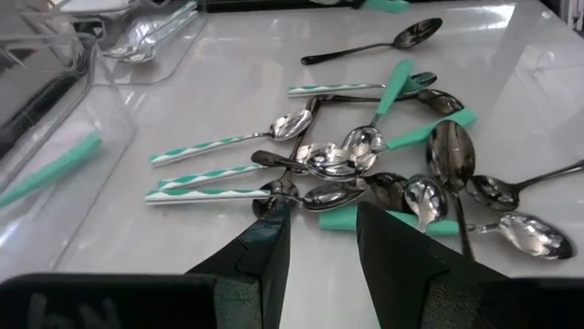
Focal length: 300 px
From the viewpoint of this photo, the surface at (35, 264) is ten inches away.
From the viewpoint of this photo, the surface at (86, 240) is ten inches away.
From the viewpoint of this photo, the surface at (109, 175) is twelve inches away.
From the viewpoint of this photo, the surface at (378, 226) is three inches away.
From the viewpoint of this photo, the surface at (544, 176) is eleven inches away.
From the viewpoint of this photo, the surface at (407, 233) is three inches away.
